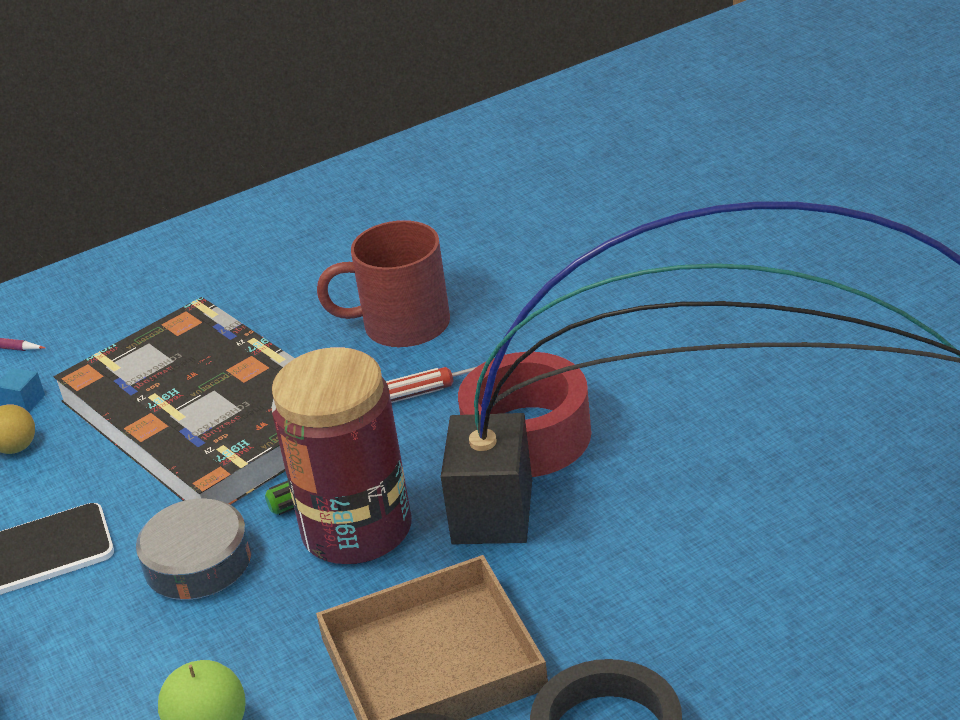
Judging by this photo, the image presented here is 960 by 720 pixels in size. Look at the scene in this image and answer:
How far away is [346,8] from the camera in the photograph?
3803mm

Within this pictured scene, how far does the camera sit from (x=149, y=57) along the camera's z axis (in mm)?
3706

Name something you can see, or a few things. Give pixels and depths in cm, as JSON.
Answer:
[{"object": "jar", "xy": [341, 455], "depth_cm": 120.7}, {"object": "can", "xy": [193, 549], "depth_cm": 126.0}]

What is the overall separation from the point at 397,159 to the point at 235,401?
1.502 ft

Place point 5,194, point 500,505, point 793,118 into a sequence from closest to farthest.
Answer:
point 500,505 < point 793,118 < point 5,194

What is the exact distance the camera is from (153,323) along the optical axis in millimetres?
1524

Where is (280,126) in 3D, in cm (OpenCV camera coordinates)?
(-40.8, -47.7, 337.7)

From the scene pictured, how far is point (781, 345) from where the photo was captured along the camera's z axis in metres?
1.202

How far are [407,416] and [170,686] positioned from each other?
372mm

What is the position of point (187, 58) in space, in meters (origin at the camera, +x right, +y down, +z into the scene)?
(-0.652, -0.672, 3.681)

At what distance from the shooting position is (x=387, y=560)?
127.8 cm

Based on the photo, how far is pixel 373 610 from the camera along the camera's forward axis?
1217mm

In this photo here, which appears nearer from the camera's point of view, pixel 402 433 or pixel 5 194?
pixel 402 433

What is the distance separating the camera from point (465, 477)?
123.9 cm

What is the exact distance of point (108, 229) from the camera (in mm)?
3120

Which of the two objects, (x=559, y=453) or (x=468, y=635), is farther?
(x=559, y=453)

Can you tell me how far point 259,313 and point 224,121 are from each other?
193.1cm

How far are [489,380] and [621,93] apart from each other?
70.0 cm
